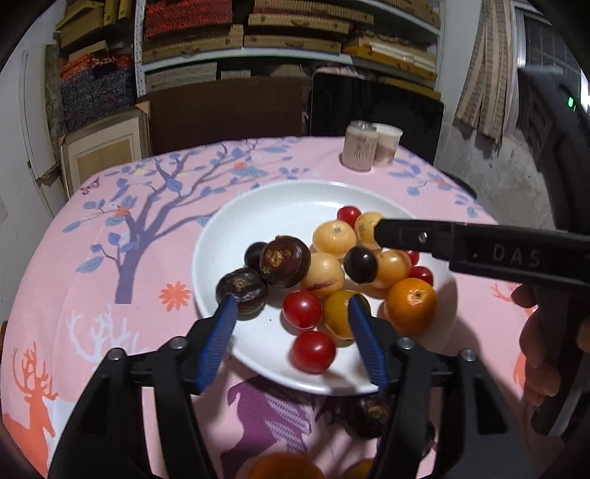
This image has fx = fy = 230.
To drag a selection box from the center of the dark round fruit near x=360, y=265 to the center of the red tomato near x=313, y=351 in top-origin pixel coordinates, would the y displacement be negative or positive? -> positive
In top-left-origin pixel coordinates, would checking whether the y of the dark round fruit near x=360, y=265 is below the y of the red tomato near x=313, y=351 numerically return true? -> yes
